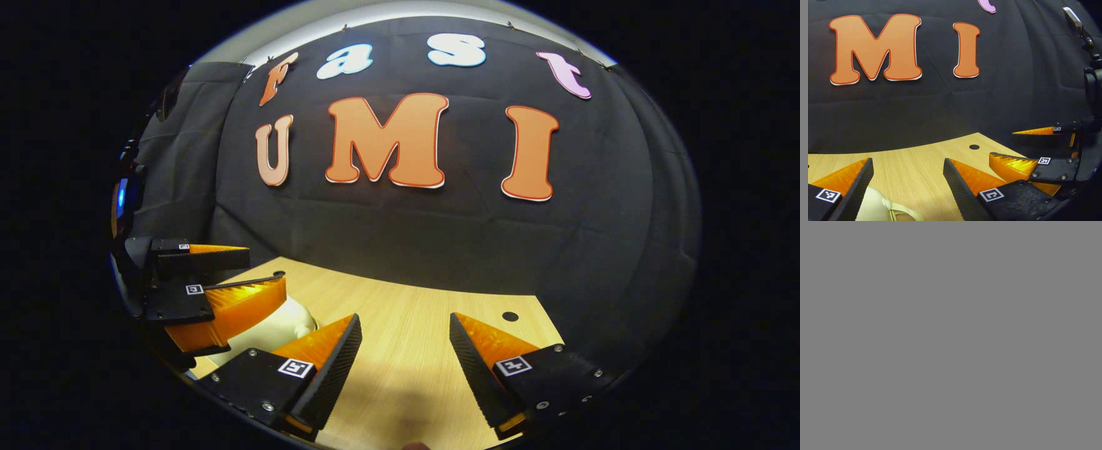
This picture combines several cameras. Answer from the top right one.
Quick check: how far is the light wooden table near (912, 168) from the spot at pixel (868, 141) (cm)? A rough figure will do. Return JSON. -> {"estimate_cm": 26}
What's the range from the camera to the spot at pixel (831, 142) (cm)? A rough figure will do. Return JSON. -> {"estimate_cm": 46}
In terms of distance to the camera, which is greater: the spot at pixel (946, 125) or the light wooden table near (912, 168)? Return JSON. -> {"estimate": "spot at pixel (946, 125)"}
